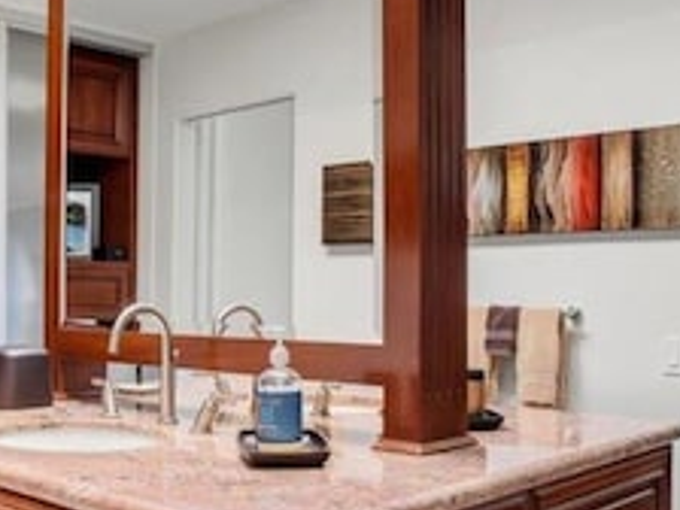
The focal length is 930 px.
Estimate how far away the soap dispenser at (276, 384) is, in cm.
165.3
